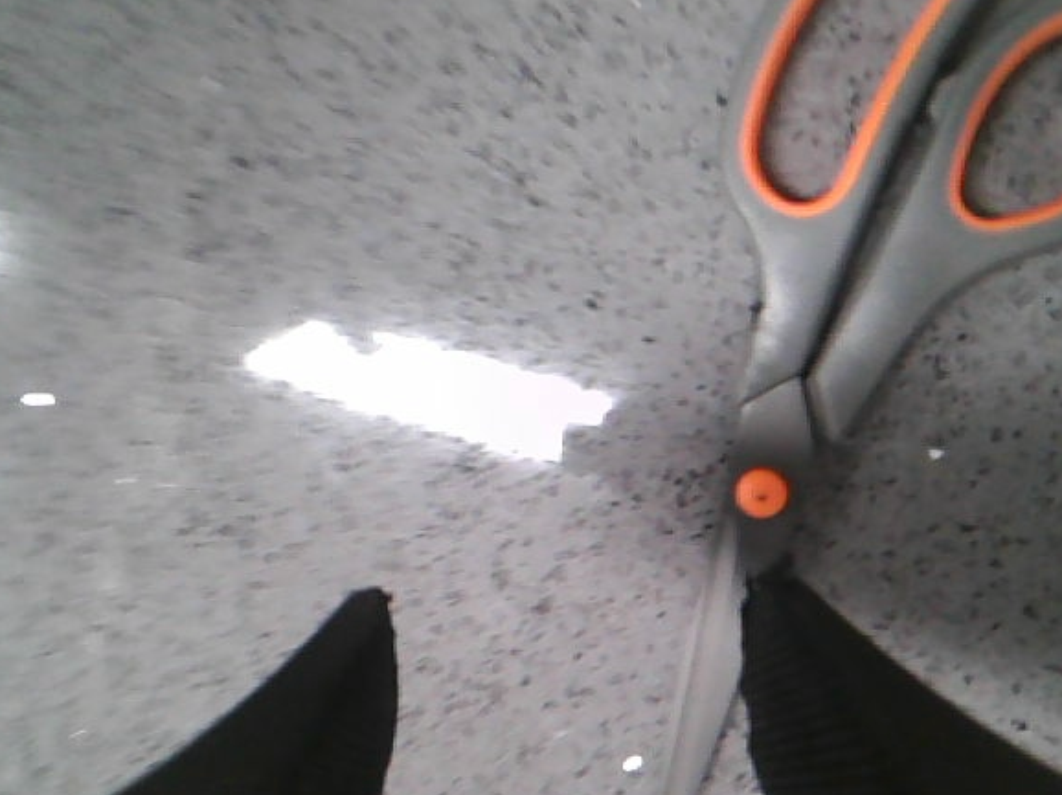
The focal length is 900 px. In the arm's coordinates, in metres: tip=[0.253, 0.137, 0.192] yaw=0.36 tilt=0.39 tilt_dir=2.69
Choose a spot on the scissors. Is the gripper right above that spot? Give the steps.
Scissors: pixel (844, 296)
Going straight down, the gripper lands at: (677, 521)
Gap right in the picture ≈ 0.035 m
Gap up in the picture ≈ 0.047 m
Picture right, in the arm's axes = (cos(yaw), sin(yaw)) = (cos(0.36), sin(0.36)) = (0.936, 0.352)
Picture up, in the arm's axes = (-sin(yaw), cos(yaw)) = (-0.352, 0.936)
Move = gap right × picture right + gap up × picture up = 0.035 × (0.936, 0.352) + 0.047 × (-0.352, 0.936) = (0.016, 0.056) m
Goal = tip + move = (0.253, 0.137) + (0.016, 0.056) = (0.269, 0.193) m
Distance to move = √(0.016² + 0.056²) = 0.058 m
Lined up (within 0.02 m)? 0.058 ≥ 0.02, so no
